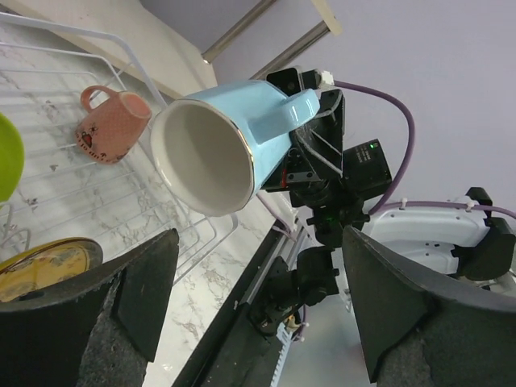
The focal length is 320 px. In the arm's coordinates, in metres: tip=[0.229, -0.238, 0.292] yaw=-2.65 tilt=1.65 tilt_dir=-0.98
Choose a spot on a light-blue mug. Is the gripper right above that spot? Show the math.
Light-blue mug: pixel (219, 140)
Going straight down, the gripper lands at: (19, 369)
Error right in the picture ≈ -0.015 m (measured parallel to the ground, though from here the point appears right of the landing spot)
Error up in the picture ≈ 0.085 m
Picture right, in the arm's axes = (cos(yaw), sin(yaw)) = (cos(-2.65), sin(-2.65)) = (-0.882, -0.472)
Picture up, in the arm's axes = (-sin(yaw), cos(yaw)) = (0.472, -0.882)
Move = error right · picture right + error up · picture up = -0.015 · (-0.882, -0.472) + 0.085 · (0.472, -0.882) = (0.053, -0.068) m
New position = tip + move = (0.229, -0.238) + (0.053, -0.068) = (0.282, -0.306) m
Length of the move = √(0.053² + (-0.068)²) = 0.086 m
Lined up (within 0.02 m)? 0.086 ≥ 0.02, so no
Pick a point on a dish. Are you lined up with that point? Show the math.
Dish: pixel (11, 145)
Going straight down, the gripper lands at: (19, 369)
Error right in the picture ≈ -0.112 m
Error up in the picture ≈ 0.127 m
Picture right, in the arm's axes = (cos(yaw), sin(yaw)) = (cos(-2.65), sin(-2.65)) = (-0.882, -0.472)
Picture up, in the arm's axes = (-sin(yaw), cos(yaw)) = (0.472, -0.882)
Move = error right · picture right + error up · picture up = -0.112 · (-0.882, -0.472) + 0.127 · (0.472, -0.882) = (0.159, -0.059) m
New position = tip + move = (0.229, -0.238) + (0.159, -0.059) = (0.388, -0.297) m
Length of the move = √(0.159² + (-0.059)²) = 0.170 m
Lined up (within 0.02 m)? 0.170 ≥ 0.02, so no
